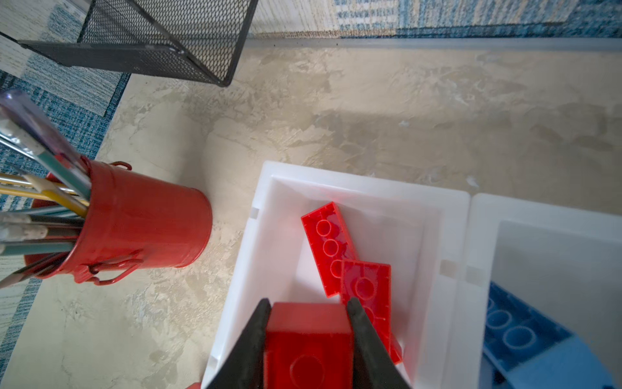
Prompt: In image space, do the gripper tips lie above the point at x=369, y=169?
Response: No.

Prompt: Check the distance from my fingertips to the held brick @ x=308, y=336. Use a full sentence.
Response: The distance from the fingertips to the held brick @ x=308, y=336 is 2.5 cm.

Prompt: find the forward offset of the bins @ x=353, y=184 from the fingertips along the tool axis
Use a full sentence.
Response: The approach depth from the fingertips to the bins @ x=353, y=184 is about 5.0 cm.

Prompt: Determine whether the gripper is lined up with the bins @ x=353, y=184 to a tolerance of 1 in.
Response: no

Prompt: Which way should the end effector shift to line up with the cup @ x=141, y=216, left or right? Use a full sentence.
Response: For alignment with the cup @ x=141, y=216, the direction of travel is left.

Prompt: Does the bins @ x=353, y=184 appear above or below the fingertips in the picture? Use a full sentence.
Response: In the picture, the bins @ x=353, y=184 is above the fingertips.

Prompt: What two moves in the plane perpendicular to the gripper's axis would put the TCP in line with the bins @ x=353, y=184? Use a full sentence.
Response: Aligning the claw with the bins @ x=353, y=184 in the gripper's own frame takes 2.8 cm to the right and 3.6 cm up.

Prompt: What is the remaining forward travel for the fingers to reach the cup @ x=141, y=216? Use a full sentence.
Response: Ignoring sideways offset, the cup @ x=141, y=216 is ahead of the fingertips along the approach axis by 10.1 cm.

